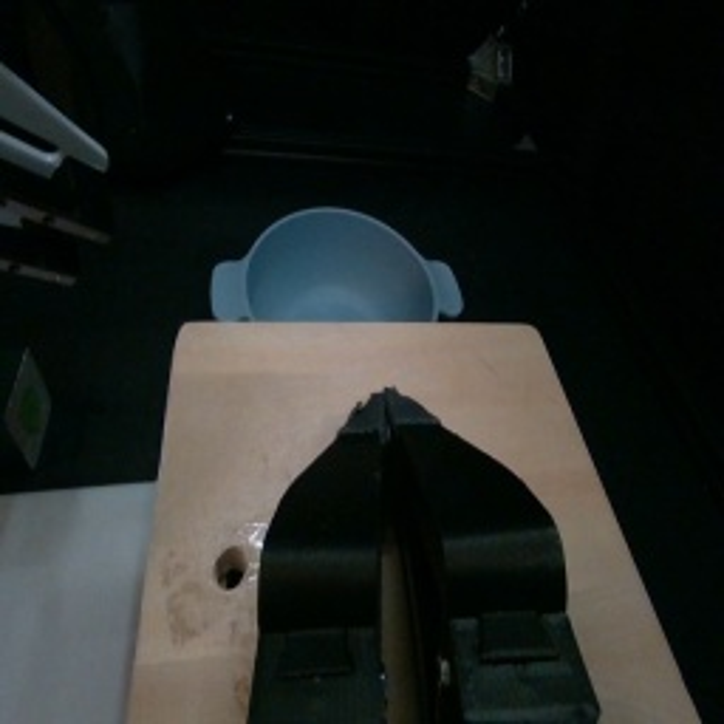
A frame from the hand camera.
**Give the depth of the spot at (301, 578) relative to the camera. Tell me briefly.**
2.8 inches.

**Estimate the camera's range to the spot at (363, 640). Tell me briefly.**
2.8 inches from the camera.

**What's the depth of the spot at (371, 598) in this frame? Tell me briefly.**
That's 2.8 inches.

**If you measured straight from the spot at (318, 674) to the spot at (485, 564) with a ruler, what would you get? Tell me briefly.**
Close to 1.2 inches.

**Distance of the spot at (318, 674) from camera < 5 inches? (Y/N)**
Y

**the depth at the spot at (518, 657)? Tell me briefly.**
Somewhere near 2.7 inches.

